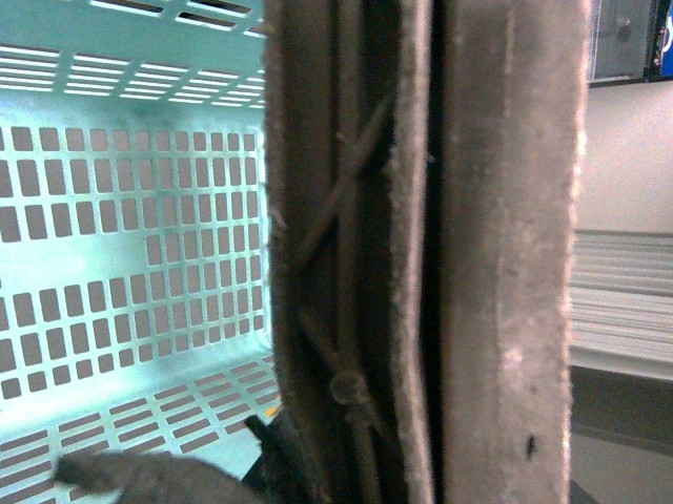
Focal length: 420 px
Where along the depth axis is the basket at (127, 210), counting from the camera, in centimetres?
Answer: 27.2 centimetres.
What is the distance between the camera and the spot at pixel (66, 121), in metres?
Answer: 0.243 metres.
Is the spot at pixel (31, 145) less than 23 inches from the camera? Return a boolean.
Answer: True
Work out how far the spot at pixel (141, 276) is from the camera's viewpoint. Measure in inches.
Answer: 11.3 inches.
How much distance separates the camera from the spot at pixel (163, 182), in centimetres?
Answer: 28.2 centimetres.
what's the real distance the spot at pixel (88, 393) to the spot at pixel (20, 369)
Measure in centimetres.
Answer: 4.4 centimetres.
